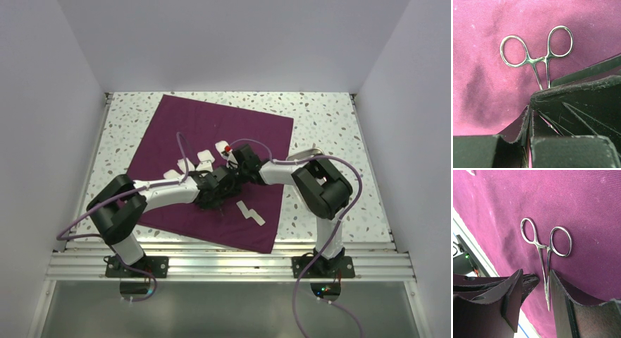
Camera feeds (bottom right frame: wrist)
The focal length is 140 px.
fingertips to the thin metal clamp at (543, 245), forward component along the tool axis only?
0.015 m
